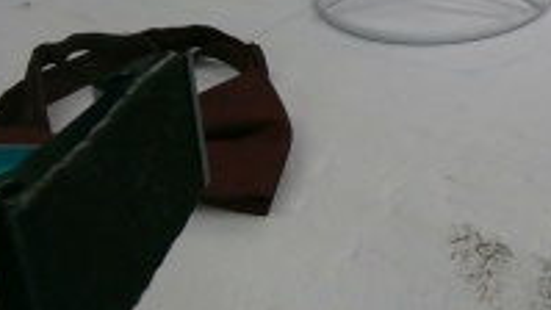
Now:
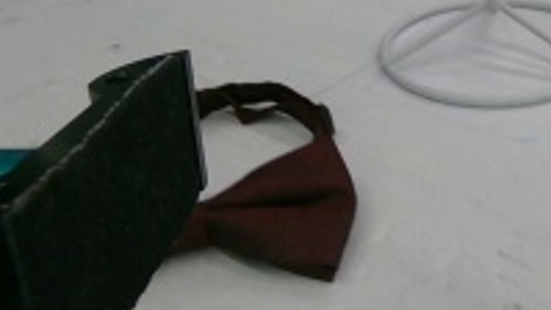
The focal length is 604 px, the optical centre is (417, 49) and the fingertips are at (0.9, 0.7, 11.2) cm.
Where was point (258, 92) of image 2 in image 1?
[185, 37]
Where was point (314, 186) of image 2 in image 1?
[243, 119]
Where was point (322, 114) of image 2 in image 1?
[253, 52]
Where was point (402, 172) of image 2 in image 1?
[341, 107]
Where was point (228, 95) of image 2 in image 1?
[153, 42]
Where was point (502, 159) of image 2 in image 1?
[446, 90]
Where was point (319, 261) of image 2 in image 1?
[252, 193]
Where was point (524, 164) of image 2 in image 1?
[469, 94]
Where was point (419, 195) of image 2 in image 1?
[360, 127]
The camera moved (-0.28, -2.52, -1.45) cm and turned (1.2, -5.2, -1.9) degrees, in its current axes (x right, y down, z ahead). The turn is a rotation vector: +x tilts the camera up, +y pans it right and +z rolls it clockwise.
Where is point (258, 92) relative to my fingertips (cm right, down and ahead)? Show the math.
Match in image 1: (185, 37)
Lens distortion: small
With the camera's turn undone = (185, 37) rotated by (-1.2, 5.2, 1.9) degrees = (246, 43)
Disparity in y = 43 − 92 = -49 px
Pixels from centre = 43 − 49 = -6 px
Depth = (focal length × move down − pixels from centre × move ahead) / disparity = (604 × (-2.52) − (-6) × (-1.45)) / (-49) = (-1522.08 − 8.7) / (-49) = -1530.78 / (-49) = 31.2 cm
Right of the camera = (x − centre x) × depth / focal length = (258 − 417) × 31.2 / 604 = -8.2 cm
Down from the camera = (y − centre y) × depth / focal length = (92 − 49) × 31.2 / 604 = 2.2 cm
Offset = (right, down, depth) − fingertips = (-8.2, 2.2, 31.2) − (0.9, 0.7, 11.2) = (-9.1, 1.5, 20.0) cm
Between the fingers? no
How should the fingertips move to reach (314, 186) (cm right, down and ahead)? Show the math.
Match in image 1: (243, 119)
Lens distortion: small
With the camera's turn undone = (243, 119) rotated by (-1.2, 5.2, 1.9) degrees = (298, 125)
Disparity in y = 125 − 186 = -61 px
Pixels from centre = 125 − 49 = 76 px
Depth = (focal length × move down − pixels from centre × move ahead) / disparity = (604 × (-2.52) − 76 × (-1.45)) / (-61) = (-1522.08 − (-110.2)) / (-61) = -1411.88 / (-61) = 23.1 cm
Right of the camera = (x − centre x) × depth / focal length = (314 − 417) × 23.1 / 604 = -3.9 cm
Down from the camera = (y − centre y) × depth / focal length = (186 − 49) × 23.1 / 604 = 5.2 cm
Offset = (right, down, depth) − fingertips = (-3.9, 5.2, 23.1) − (0.9, 0.7, 11.2) = (-4.8, 4.5, 11.9) cm
Between the fingers? no
